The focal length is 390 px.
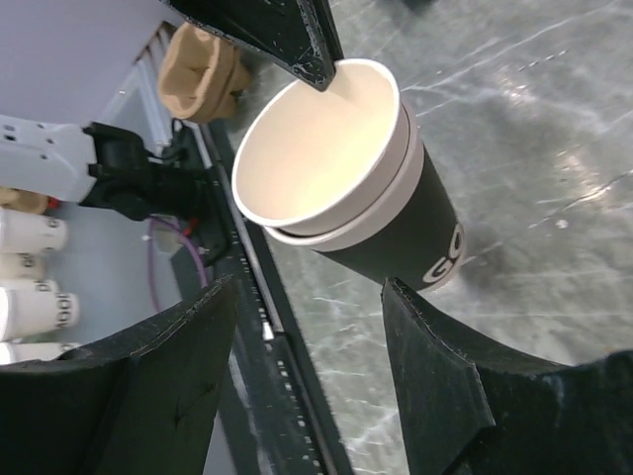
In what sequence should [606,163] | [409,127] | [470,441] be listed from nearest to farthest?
[470,441] → [409,127] → [606,163]

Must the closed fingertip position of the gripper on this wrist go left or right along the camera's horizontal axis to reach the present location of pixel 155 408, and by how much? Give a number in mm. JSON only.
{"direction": "left", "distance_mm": 29}

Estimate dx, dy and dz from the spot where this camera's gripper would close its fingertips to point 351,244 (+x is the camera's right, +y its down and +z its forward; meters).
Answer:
(0.017, -0.014, 0.017)

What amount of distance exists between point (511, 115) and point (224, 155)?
340 millimetres

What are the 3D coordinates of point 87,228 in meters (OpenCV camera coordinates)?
(-0.433, -0.013, 0.707)

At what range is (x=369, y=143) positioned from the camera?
20.0cm

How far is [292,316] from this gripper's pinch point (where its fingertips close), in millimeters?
276

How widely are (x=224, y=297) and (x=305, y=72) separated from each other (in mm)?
114

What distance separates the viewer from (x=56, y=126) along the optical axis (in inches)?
14.43

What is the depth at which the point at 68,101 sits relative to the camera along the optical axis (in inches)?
25.76

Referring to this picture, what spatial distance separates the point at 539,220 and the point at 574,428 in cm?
28.2

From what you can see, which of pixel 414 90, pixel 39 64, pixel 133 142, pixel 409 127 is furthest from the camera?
pixel 39 64

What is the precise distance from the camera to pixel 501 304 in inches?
11.69

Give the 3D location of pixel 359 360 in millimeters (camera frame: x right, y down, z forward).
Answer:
(33, 117, 363)

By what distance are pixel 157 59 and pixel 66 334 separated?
0.511 metres

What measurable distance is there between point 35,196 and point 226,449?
2.098 ft

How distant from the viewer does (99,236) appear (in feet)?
2.217

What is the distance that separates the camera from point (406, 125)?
151mm

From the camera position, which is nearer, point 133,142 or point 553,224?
point 553,224

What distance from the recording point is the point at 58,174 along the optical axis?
0.359 metres

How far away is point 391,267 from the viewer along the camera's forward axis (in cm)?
19.8

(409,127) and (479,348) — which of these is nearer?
(479,348)

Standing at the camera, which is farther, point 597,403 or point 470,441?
point 470,441

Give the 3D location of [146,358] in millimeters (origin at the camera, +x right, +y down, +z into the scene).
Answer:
(-34, 24, 75)

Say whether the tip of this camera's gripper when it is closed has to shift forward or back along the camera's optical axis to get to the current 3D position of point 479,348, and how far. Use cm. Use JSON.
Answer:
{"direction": "back", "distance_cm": 7.1}

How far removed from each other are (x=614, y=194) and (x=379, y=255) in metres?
0.193

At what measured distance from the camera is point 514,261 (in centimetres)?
29.4
